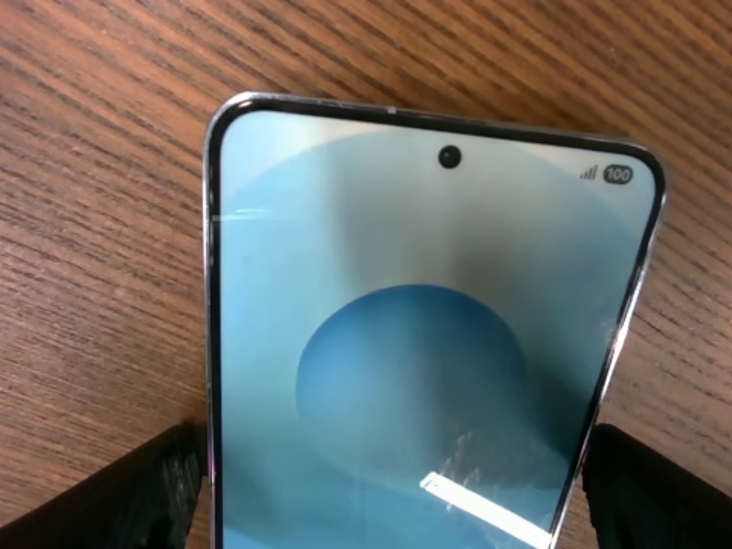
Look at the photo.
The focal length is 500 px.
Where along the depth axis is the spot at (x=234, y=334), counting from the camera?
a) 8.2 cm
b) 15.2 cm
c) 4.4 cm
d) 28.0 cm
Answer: a) 8.2 cm
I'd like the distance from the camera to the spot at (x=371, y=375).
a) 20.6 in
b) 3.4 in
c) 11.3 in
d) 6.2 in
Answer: b) 3.4 in
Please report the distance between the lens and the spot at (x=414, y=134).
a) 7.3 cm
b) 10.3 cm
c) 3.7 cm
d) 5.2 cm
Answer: a) 7.3 cm
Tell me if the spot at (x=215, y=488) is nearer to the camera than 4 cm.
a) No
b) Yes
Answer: a) No
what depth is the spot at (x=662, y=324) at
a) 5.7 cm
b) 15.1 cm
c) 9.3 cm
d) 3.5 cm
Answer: c) 9.3 cm
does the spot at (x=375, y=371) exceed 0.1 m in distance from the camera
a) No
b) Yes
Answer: a) No
